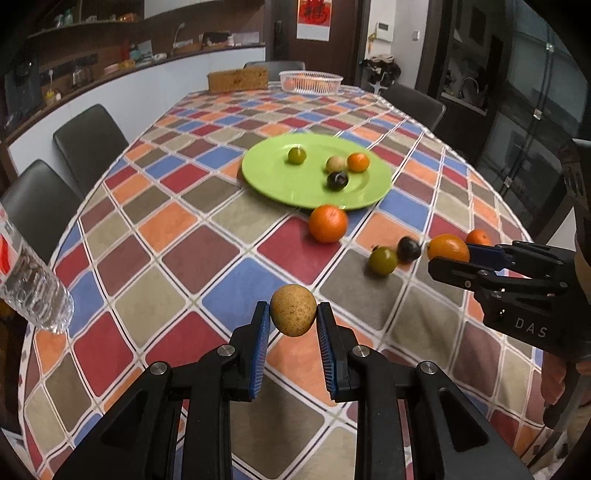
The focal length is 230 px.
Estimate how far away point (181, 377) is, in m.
0.06
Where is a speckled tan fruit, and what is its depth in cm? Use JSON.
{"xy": [292, 302], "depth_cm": 11.5}
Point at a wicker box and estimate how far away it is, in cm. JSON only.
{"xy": [245, 79], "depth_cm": 73.3}
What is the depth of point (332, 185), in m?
0.29
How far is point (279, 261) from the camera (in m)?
0.23
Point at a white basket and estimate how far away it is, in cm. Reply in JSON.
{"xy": [294, 80], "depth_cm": 70.1}
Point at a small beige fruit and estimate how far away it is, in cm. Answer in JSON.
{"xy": [337, 164], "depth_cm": 30.9}
